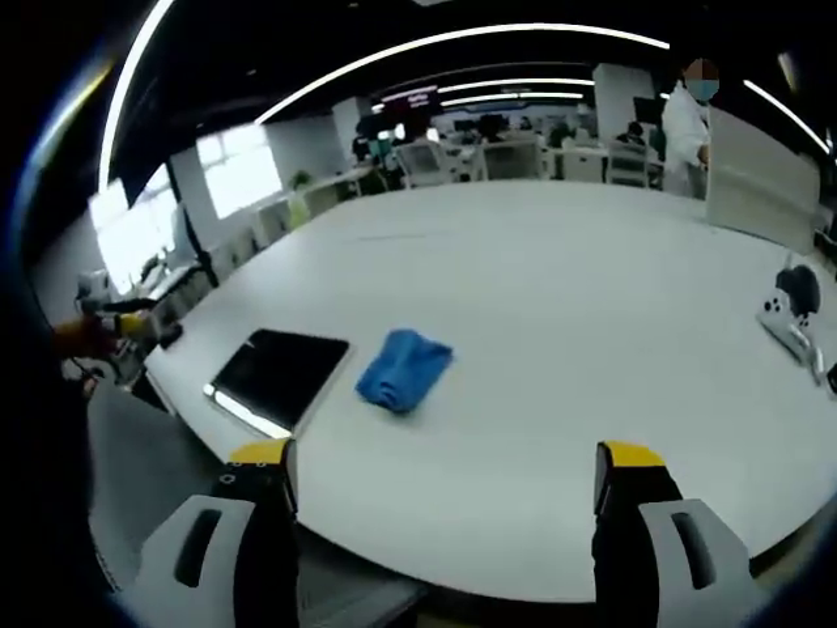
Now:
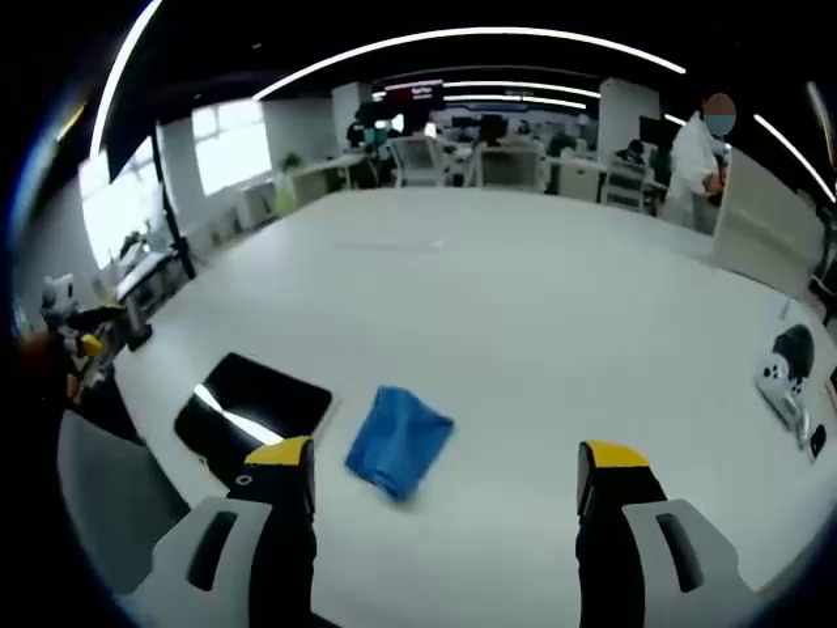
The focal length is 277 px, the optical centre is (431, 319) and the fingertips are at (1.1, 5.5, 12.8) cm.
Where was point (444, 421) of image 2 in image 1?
[444, 349]
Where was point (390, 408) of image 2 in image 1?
[397, 345]
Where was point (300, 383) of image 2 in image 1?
[320, 340]
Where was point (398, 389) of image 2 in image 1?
[404, 330]
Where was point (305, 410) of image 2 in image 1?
[324, 360]
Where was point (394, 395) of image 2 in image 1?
[401, 335]
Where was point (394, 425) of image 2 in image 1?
[399, 353]
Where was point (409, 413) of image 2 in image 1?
[413, 346]
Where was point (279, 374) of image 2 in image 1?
[302, 337]
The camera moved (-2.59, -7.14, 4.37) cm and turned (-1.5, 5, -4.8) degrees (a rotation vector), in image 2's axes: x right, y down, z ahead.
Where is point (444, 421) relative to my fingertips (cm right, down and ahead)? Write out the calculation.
Match in image 1: (444, 349)
Lens distortion: too large to triangulate
Estimated depth ≈ 24.6 cm
Right of the camera ≈ 1.2 cm
Down from the camera ≈ 9.6 cm
Offset = (right, down, depth) − fingertips = (1.2, 9.6, 24.6) − (1.1, 5.5, 12.8) = (0.1, 4.1, 11.8) cm
If I closed now, would that point be between the fingertips? no
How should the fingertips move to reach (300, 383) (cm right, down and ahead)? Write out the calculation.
Match in image 1: (320, 340)
Lens distortion: too large to triangulate
Estimated depth ≈ 29.3 cm
Right of the camera ≈ -15.5 cm
Down from the camera ≈ 7.6 cm
Offset = (right, down, depth) − fingertips = (-15.5, 7.6, 29.3) − (1.1, 5.5, 12.8) = (-16.6, 2.1, 16.5) cm
If I closed now, would that point be between the fingertips? no
